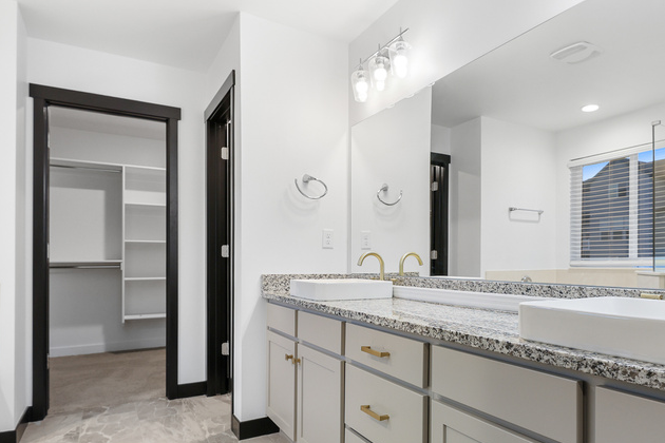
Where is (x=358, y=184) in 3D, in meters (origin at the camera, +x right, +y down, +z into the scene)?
(0.18, -0.22, 2.97)

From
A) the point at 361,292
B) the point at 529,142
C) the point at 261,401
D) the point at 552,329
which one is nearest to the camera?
the point at 552,329

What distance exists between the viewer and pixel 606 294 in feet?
4.57

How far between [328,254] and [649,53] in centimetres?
204

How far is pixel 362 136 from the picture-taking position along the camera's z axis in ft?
9.67

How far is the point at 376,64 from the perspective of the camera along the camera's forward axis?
108 inches

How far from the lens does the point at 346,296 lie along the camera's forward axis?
2.26 metres

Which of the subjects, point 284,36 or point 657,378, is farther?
point 284,36

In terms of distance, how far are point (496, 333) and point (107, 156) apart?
5196 mm

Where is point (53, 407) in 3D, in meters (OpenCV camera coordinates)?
(-1.91, 1.32, 3.37)

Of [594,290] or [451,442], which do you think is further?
[594,290]

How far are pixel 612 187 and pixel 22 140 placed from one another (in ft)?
10.8

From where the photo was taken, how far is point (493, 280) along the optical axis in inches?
74.0

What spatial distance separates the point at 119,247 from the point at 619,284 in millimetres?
5147

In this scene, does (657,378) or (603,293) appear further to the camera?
(603,293)

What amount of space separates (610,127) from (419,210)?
1.10 m

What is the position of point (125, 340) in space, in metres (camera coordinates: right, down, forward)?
(-2.28, 1.36, 5.40)

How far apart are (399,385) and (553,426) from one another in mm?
597

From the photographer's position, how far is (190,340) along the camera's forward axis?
3.57 meters

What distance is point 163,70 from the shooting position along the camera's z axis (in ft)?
12.4

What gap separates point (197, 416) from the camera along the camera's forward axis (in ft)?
10.1

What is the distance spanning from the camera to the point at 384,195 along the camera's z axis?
2.72m

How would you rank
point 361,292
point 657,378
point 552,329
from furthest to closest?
1. point 361,292
2. point 552,329
3. point 657,378
